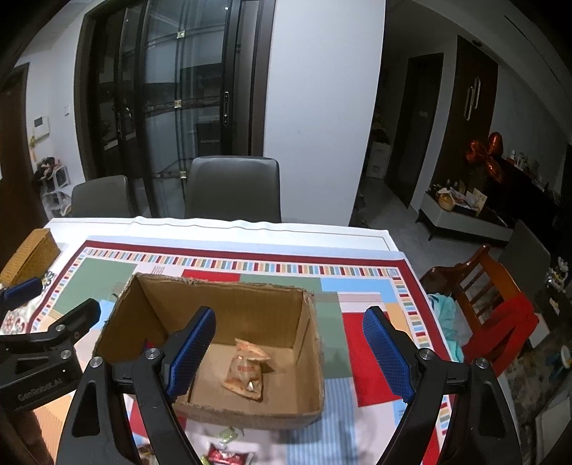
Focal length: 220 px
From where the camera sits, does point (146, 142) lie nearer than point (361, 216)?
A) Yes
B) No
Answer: A
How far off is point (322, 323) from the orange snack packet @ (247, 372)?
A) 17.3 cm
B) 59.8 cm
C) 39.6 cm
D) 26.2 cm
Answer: A
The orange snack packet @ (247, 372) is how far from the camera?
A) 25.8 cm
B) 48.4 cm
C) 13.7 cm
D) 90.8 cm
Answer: A
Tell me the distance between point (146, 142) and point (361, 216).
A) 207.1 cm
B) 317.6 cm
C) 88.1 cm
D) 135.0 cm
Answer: A
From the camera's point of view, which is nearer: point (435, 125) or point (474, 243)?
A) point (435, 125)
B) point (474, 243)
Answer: A
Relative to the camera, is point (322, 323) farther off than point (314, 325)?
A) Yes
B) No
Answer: A
